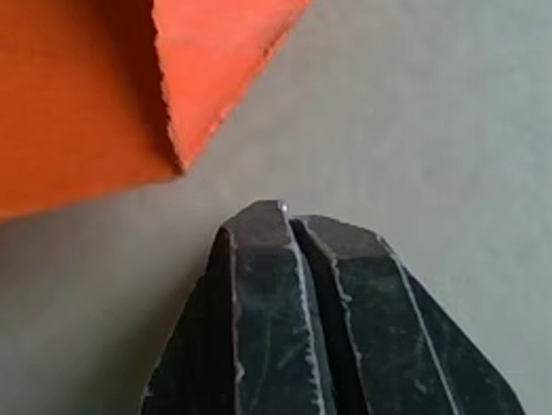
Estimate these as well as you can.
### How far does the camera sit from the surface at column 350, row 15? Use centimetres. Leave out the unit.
12

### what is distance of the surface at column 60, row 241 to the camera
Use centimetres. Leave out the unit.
10

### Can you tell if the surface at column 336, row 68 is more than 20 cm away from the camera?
no

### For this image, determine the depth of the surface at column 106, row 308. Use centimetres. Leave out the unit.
10

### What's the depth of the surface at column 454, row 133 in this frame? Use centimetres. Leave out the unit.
12

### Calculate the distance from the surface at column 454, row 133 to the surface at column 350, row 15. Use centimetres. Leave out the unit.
2

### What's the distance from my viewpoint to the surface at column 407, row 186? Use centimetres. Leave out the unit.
11

